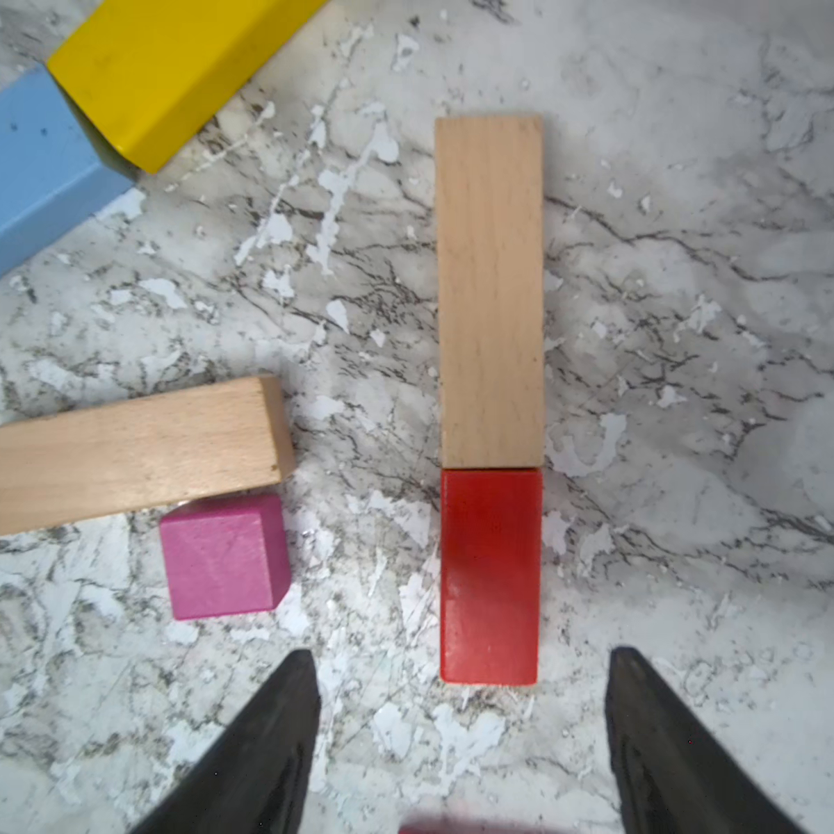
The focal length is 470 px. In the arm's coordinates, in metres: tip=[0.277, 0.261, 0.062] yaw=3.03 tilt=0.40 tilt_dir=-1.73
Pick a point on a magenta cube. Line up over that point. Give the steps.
Magenta cube: pixel (226, 548)
Where the gripper would land: (449, 590)
Offset right in the picture ≈ -0.065 m
Offset up in the picture ≈ 0.012 m
Picture right, in the arm's axes = (cos(yaw), sin(yaw)) = (cos(3.03), sin(3.03)) = (-0.994, 0.111)
Picture up, in the arm's axes = (-sin(yaw), cos(yaw)) = (-0.111, -0.994)
Move = offset right · picture right + offset up · picture up = -0.065 · (-0.994, 0.111) + 0.012 · (-0.111, -0.994) = (0.063, -0.019) m
Goal = tip + move = (0.277, 0.261) + (0.063, -0.019) = (0.340, 0.242) m
Length of the move = √(0.063² + (-0.019)²) = 0.066 m
Lined up before the move (within 0.02 m)? 0.066 ≥ 0.02, so no
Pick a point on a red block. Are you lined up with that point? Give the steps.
Red block: pixel (490, 499)
Where the gripper would land: (449, 590)
Offset right in the picture ≈ 0.012 m
Offset up in the picture ≈ 0.026 m
Picture right, in the arm's axes = (cos(yaw), sin(yaw)) = (cos(3.03), sin(3.03)) = (-0.994, 0.111)
Picture up, in the arm's axes = (-sin(yaw), cos(yaw)) = (-0.111, -0.994)
Move = offset right · picture right + offset up · picture up = 0.012 · (-0.994, 0.111) + 0.026 · (-0.111, -0.994) = (-0.015, -0.025) m
Goal = tip + move = (0.277, 0.261) + (-0.015, -0.025) = (0.262, 0.236) m
Length of the move = √((-0.015)² + (-0.025)²) = 0.029 m
Lined up (within 0.02 m)? 0.029 ≥ 0.02, so no
